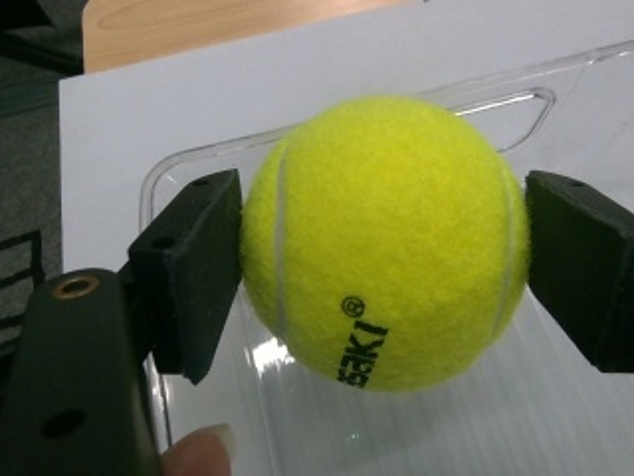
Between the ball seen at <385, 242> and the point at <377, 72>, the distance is 16.1 centimetres.
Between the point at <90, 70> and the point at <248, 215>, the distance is 22.3 centimetres.
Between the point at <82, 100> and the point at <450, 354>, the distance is 22.4 centimetres.
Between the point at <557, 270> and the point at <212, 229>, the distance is 7.5 centimetres.
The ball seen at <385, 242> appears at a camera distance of 8.2 centimetres.
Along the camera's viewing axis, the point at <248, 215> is 10.2 centimetres out.
